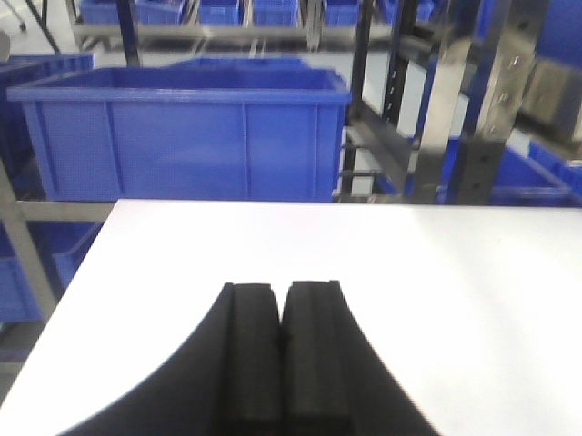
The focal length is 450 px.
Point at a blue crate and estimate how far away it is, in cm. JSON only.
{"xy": [182, 137], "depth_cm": 63.1}
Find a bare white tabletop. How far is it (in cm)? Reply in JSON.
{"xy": [436, 273], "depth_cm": 48.2}
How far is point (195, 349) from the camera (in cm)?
8.6
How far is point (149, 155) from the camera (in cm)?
64.4
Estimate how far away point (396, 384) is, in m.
0.08
